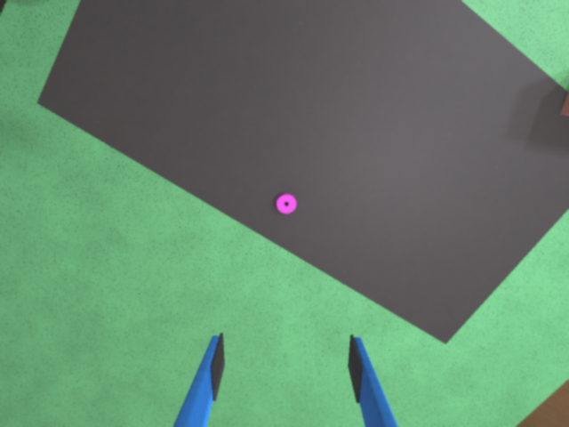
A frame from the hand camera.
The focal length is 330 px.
range to pixel (211, 156) = 356 mm.
measured depth of pixel (568, 205) = 386 mm.
the gear near (288, 206) distance from viewpoint = 367 mm.
viewer distance to pixel (500, 250) = 400 mm.
